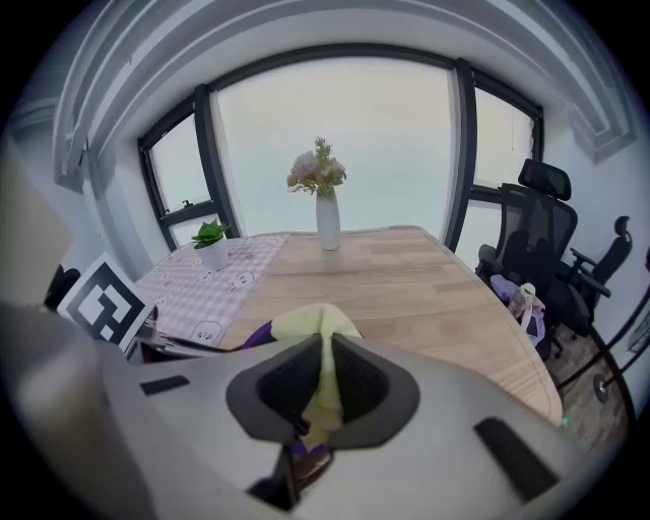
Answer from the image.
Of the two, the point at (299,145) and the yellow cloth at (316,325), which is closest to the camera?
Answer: The yellow cloth at (316,325).
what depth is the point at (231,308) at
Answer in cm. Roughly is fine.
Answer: ~32 cm.
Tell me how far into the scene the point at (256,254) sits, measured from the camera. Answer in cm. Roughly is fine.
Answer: ~54 cm.
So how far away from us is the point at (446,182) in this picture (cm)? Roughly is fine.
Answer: ~82 cm.
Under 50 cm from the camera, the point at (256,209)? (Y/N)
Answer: N.
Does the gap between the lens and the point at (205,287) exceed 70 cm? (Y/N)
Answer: N.
